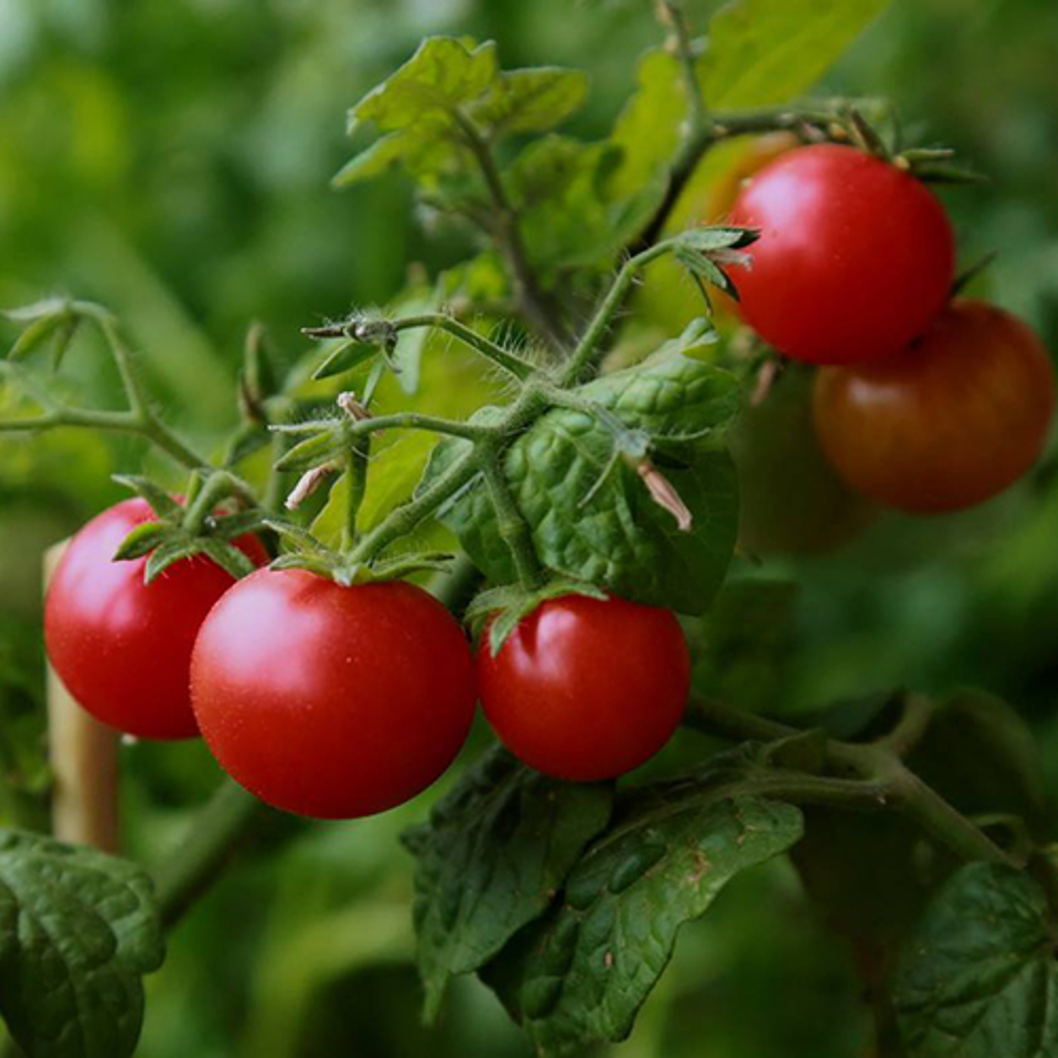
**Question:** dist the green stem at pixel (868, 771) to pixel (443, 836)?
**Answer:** 4.8 centimetres.

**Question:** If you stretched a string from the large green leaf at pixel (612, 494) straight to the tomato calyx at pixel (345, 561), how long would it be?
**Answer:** 2.7 centimetres.

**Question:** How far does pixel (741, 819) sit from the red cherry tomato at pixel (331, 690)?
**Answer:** 4.5 centimetres.

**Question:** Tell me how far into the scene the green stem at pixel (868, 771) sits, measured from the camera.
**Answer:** 27.3 centimetres.

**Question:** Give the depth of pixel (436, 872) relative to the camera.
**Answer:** 27.6 centimetres.

